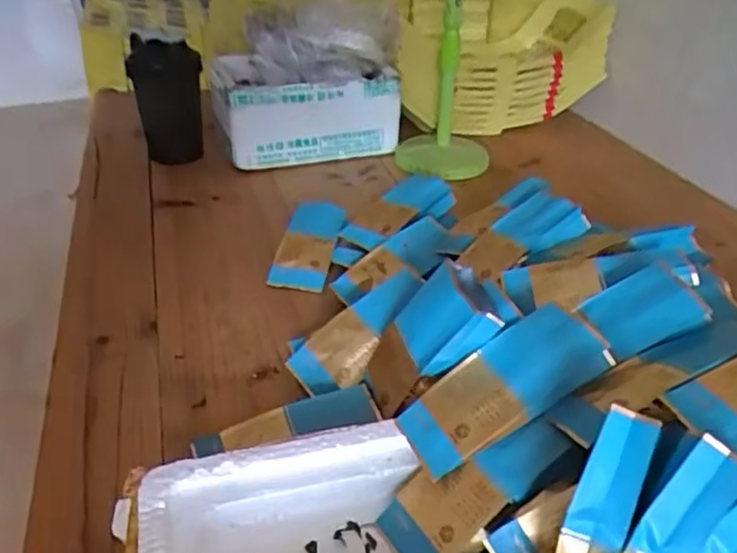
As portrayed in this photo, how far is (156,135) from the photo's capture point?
2.891 feet

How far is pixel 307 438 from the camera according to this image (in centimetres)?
40.5

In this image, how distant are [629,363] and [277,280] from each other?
1.126 feet

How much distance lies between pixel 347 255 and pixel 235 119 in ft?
0.83

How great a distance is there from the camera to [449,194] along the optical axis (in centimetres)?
67.7

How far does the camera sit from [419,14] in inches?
39.58

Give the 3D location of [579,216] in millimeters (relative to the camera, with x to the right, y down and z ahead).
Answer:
(177, -50, 554)

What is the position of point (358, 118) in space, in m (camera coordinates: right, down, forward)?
(-0.013, -0.197, 0.825)

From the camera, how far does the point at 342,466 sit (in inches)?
15.70

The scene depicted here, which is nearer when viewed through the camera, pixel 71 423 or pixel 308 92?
pixel 71 423

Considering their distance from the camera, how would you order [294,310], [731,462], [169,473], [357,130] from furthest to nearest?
[357,130] > [294,310] > [169,473] > [731,462]

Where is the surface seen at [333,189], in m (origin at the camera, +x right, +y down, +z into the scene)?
(-0.041, -0.101, 0.766)

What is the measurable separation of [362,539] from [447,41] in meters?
0.67

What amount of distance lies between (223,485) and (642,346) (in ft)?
0.86

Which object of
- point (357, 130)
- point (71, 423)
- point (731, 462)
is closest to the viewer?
point (731, 462)

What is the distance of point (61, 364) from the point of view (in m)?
0.53

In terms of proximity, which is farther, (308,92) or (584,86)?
(584,86)

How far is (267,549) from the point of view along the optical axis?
37.2 centimetres

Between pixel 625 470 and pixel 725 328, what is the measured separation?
15.1cm

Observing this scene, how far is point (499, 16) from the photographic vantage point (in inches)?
42.46

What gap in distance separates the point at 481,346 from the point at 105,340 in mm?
322

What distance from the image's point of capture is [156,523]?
0.36 m

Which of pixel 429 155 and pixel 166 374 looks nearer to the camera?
pixel 166 374
